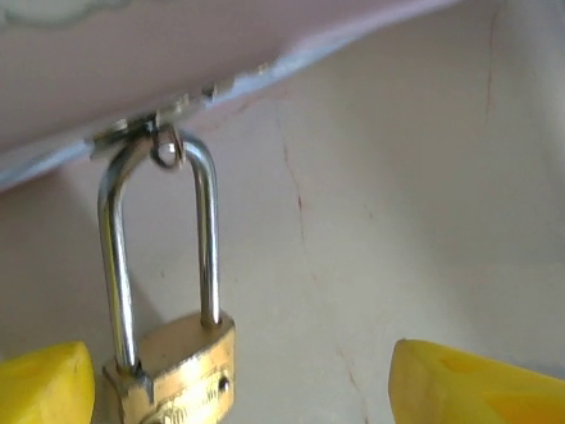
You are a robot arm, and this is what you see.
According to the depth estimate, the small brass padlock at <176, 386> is 4.1 in from the camera.
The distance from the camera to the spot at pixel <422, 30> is 8.5 in.
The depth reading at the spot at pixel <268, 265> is 5.8 in.
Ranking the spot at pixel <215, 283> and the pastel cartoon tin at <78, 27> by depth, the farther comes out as the spot at pixel <215, 283>.
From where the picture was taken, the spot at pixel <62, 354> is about 3.3 in away.
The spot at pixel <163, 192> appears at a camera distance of 5.1 in.
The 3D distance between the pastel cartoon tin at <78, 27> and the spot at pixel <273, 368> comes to 4.7 in.
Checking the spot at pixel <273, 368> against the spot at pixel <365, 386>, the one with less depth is the spot at pixel <273, 368>.
